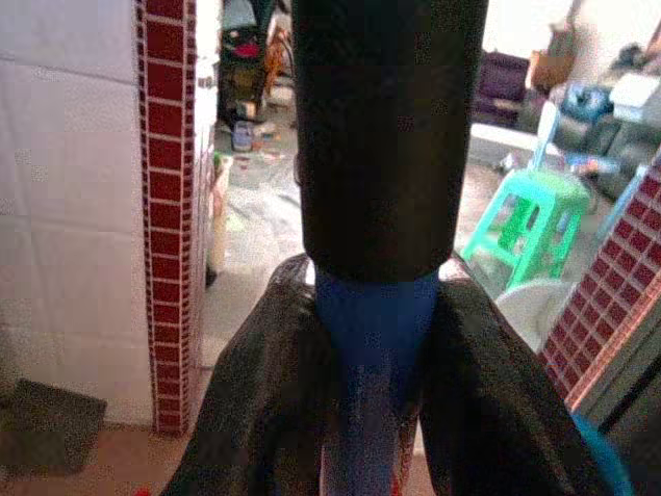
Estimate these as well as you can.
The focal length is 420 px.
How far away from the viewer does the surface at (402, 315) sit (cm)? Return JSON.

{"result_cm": 6.4}

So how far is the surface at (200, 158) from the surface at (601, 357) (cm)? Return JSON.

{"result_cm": 83.7}

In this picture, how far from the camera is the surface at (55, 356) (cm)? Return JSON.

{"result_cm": 75.1}

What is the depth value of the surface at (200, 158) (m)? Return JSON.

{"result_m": 0.617}

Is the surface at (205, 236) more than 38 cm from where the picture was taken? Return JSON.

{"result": true}

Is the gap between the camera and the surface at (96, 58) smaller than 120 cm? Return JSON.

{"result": true}

